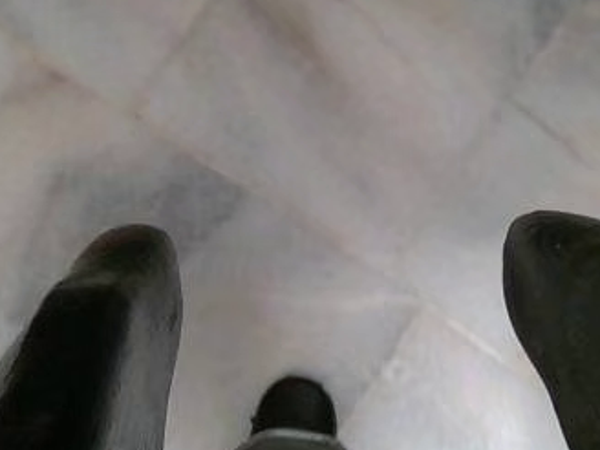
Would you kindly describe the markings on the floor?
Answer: The floor is pale with cloudy grey and pinkish patches, crossed by thin diagonal lines.
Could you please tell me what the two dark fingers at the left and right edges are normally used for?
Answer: They are normally used for gripping and holding objects.
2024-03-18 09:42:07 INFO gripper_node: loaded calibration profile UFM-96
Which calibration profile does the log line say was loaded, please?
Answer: UFM-96
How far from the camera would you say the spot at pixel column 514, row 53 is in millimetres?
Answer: 667 millimetres
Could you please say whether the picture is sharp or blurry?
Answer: Somewhat blurry and soft.
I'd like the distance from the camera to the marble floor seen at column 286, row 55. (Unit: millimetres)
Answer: 680 millimetres
